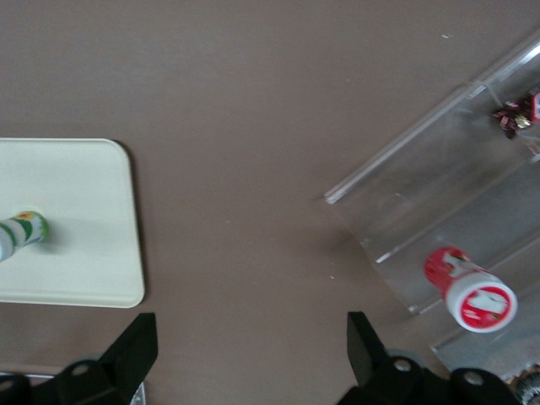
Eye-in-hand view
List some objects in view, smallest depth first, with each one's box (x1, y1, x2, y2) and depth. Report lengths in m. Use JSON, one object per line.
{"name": "red and white bottle", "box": [424, 247, 518, 332], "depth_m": 0.294}
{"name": "brown candy wrapper", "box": [494, 87, 540, 139], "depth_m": 0.370}
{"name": "clear plastic tray", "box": [325, 31, 540, 369], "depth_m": 0.433}
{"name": "green and white bottle", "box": [0, 211, 48, 262], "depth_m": 0.464}
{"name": "white tray", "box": [0, 138, 144, 308], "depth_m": 0.504}

